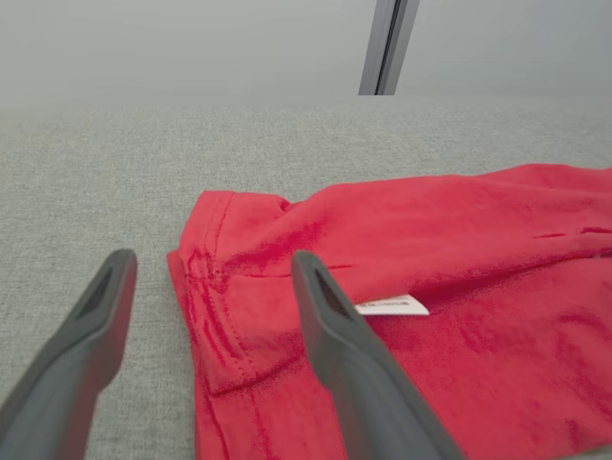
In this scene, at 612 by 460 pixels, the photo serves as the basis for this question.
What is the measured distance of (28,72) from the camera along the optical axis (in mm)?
612

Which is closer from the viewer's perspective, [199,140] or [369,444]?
[369,444]

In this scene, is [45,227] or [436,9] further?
[436,9]

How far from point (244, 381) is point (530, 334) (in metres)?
0.116

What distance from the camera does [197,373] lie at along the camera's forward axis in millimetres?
150

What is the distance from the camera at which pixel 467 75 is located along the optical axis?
2.520ft

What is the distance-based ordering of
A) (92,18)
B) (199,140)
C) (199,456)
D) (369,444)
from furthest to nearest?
(92,18), (199,140), (199,456), (369,444)

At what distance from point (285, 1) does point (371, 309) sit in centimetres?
60.1

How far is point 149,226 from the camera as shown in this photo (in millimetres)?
220

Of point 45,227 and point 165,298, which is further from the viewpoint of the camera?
point 45,227

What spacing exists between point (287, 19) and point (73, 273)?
1.920ft

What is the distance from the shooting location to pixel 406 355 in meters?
0.171

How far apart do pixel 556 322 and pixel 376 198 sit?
9.4 centimetres

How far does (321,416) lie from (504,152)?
251mm

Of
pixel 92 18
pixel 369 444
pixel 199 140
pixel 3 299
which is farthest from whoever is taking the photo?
pixel 92 18

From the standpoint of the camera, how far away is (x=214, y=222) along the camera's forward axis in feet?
0.634

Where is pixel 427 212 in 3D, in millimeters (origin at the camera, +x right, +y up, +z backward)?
(60, 9, -223)

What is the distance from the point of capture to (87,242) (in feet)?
0.671

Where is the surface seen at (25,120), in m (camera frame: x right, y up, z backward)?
(-0.252, 0.100, -0.333)

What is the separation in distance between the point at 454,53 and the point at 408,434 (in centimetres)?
78.0

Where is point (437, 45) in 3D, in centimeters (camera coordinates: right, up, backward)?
(21.2, 30.2, -72.5)

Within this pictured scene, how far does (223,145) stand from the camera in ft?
0.994

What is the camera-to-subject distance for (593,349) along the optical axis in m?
0.175
